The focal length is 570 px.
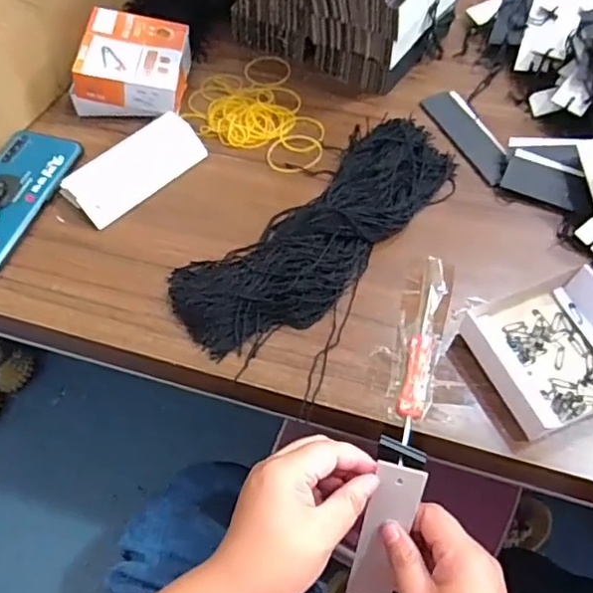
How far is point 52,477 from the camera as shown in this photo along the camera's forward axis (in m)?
1.116

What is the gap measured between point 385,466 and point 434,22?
436mm

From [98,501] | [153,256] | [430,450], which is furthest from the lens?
[98,501]

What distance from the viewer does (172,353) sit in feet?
1.403

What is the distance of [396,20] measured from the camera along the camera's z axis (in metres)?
0.504

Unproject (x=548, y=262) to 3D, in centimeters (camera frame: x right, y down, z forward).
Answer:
(20.5, -2.8, 46.6)

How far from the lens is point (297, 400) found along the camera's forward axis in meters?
0.405

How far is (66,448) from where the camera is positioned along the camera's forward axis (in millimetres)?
1129

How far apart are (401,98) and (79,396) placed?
2.942 feet

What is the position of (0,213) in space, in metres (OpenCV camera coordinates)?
(-0.259, -0.073, 0.493)

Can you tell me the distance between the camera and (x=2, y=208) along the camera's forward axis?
1.626ft

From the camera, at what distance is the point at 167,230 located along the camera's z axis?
492 mm

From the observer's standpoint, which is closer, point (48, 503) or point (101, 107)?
point (101, 107)

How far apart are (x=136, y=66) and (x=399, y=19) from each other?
251mm

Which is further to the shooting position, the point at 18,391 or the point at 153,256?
the point at 18,391

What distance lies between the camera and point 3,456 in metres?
1.139

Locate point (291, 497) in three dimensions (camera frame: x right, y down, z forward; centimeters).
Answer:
(-0.3, 11.9, 33.1)

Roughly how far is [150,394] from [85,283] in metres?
0.692

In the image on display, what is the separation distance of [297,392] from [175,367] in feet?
0.313

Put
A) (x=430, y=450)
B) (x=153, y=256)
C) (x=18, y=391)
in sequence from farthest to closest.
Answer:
(x=18, y=391) > (x=153, y=256) > (x=430, y=450)

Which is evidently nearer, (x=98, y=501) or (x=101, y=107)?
(x=101, y=107)

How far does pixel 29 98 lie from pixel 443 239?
0.419m

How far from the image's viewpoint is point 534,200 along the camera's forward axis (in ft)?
1.641
